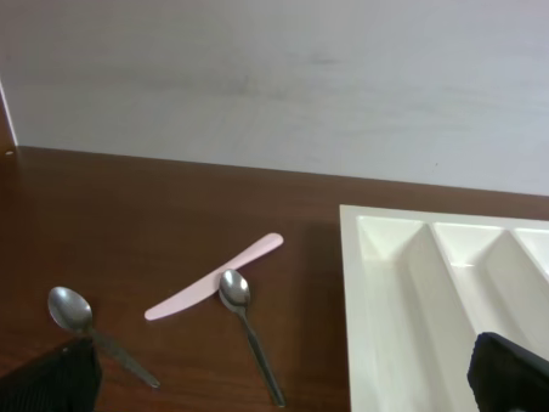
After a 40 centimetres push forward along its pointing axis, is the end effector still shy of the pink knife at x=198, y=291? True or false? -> false
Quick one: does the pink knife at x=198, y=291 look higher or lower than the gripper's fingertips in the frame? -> In the frame, the pink knife at x=198, y=291 appears higher than the gripper's fingertips.
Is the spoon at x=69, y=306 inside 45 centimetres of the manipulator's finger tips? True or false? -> true
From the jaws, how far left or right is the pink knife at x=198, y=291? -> Lining my fingers up with the pink knife at x=198, y=291 takes a sideways move of 8.4 centimetres to the left.
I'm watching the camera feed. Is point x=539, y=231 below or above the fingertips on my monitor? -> Point x=539, y=231 appears above the fingertips in the picture.
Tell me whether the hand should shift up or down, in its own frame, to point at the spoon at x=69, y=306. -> To aim directly at the spoon at x=69, y=306, the end effector must shift, in its own frame, down.
